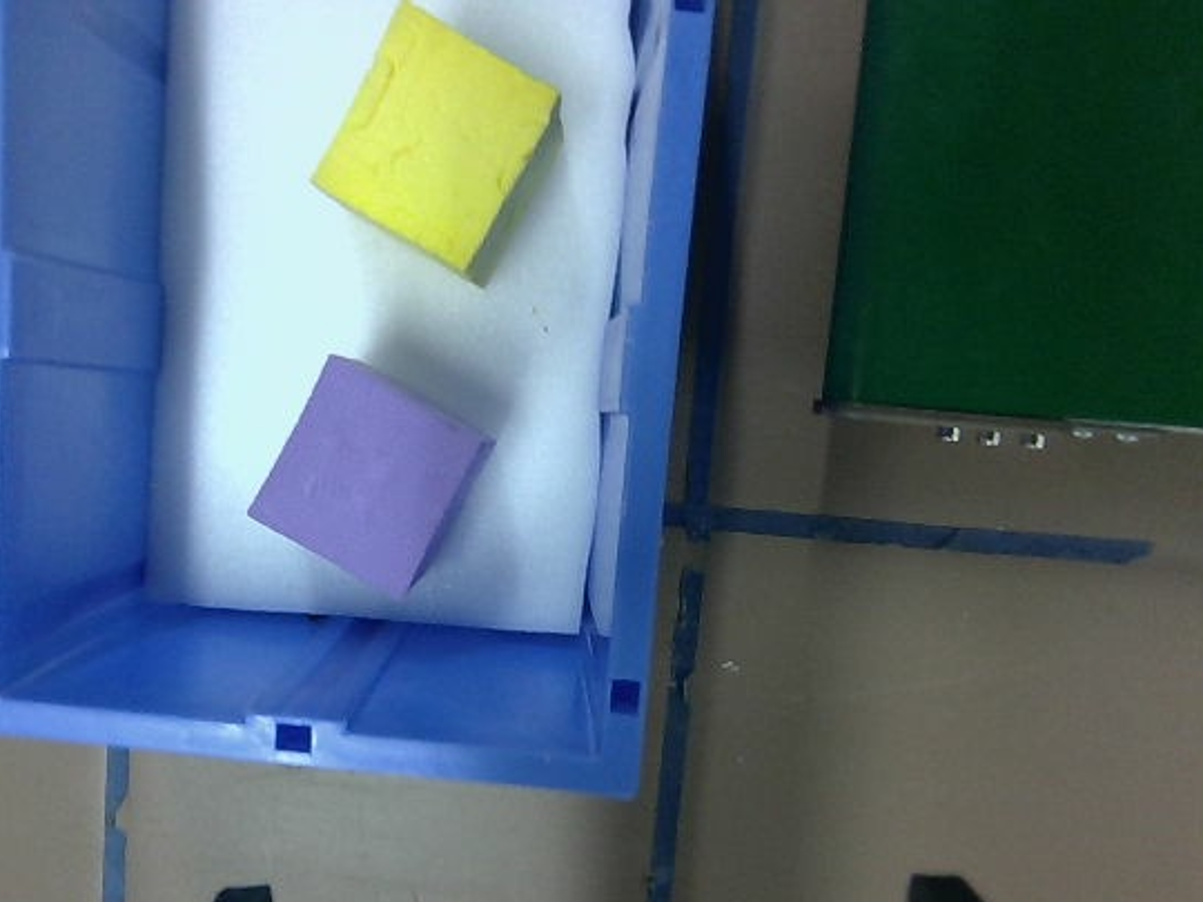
### If the camera had to face away from the purple block at (375, 468), which way would it rotate, left or right?
A. left
B. right
B. right

### Suppose the picture is rotated 270 degrees clockwise. Is the blue bin at (74, 658) then in the bottom or top half?
A. bottom
B. top
A. bottom

